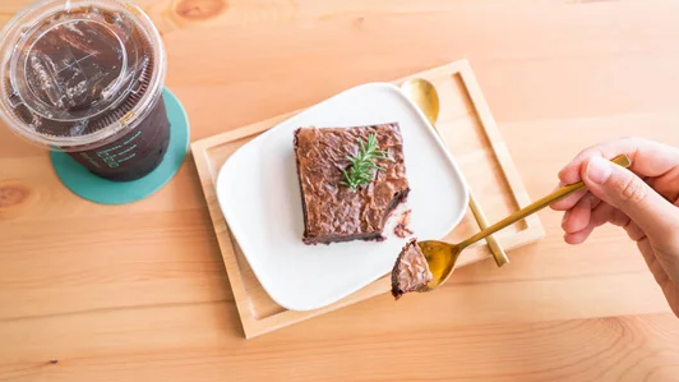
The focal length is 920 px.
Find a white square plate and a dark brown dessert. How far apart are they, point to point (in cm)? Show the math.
White square plate: pixel (282, 216), depth ≈ 68.3 cm
Dark brown dessert: pixel (335, 188), depth ≈ 67.1 cm
Difference across the image ≈ 4.4 cm
Depth difference = 68.3 − 67.1 = 1.2 cm
Straight-line distance = √(difference across the image² + depth difference²) = √(4.4² + 1.2²) = 4.6 cm
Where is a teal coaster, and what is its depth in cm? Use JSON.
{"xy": [129, 188], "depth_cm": 69.8}
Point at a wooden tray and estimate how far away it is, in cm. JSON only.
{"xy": [467, 152], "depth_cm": 72.0}
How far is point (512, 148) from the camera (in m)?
0.73
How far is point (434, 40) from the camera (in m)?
0.76
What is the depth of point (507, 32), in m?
0.76
